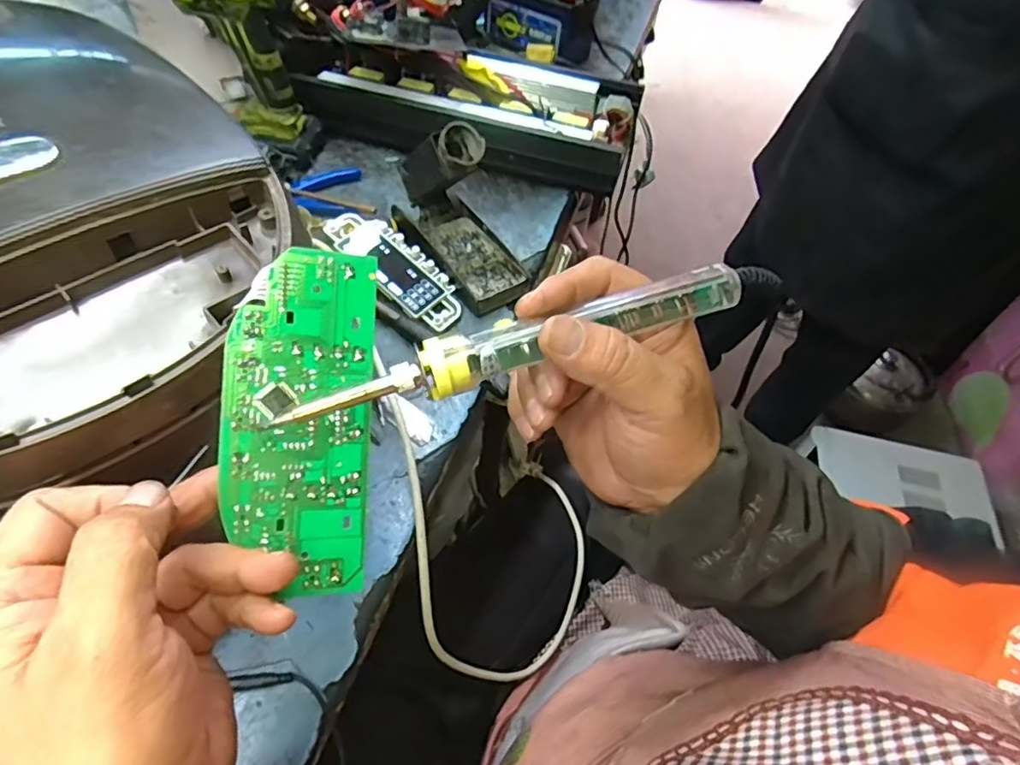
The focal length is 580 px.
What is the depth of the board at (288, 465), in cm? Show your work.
Opposite edges: (303, 246), (288, 599)
True size across the view ≈ 16.0 cm
Size in pixels = √((303 − 288)² + (599 − 246)²) = 353 px
Depth = focal length × true size / size in pixels = 580 × 16.0 / 353 = 26.3 cm
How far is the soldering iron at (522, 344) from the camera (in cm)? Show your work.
Opposite edges: (272, 412), (775, 276)
True size across the view ≈ 22.6 cm
Size in pixels = √((775 − 272)² + (412 − 276)²) = 521 px
Depth = focal length × true size / size in pixels = 580 × 22.6 / 521 = 25.2 cm
